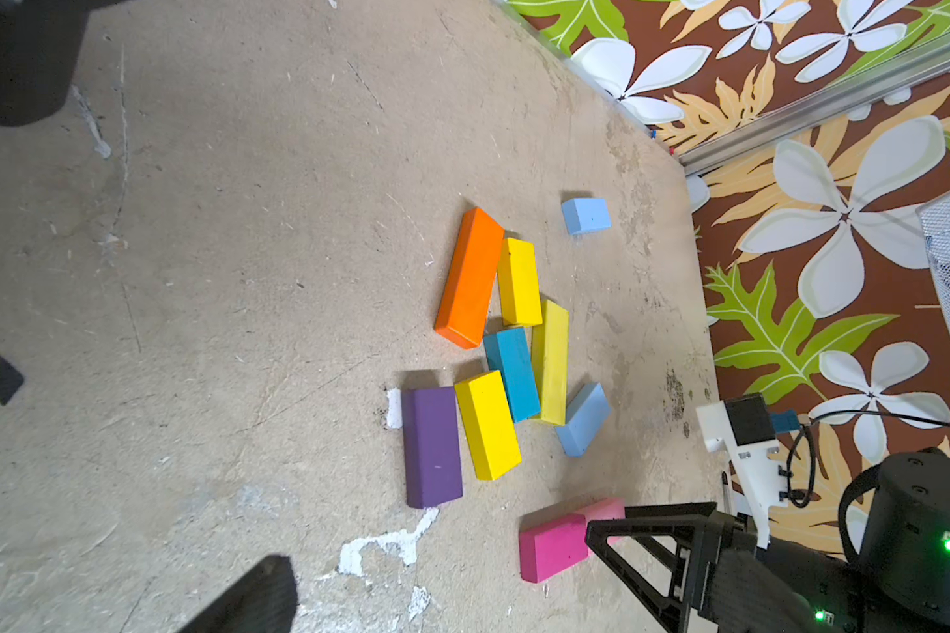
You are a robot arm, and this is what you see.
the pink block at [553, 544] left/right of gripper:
right
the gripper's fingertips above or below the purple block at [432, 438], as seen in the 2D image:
below
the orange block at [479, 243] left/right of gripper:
left
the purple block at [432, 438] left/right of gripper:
left
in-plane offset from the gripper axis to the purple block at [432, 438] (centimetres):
4.5 to the left, then 7.1 down
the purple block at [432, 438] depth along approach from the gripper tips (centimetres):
13.1
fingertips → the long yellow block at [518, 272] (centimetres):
24.8
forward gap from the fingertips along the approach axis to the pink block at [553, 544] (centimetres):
14.7
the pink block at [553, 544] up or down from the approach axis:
down
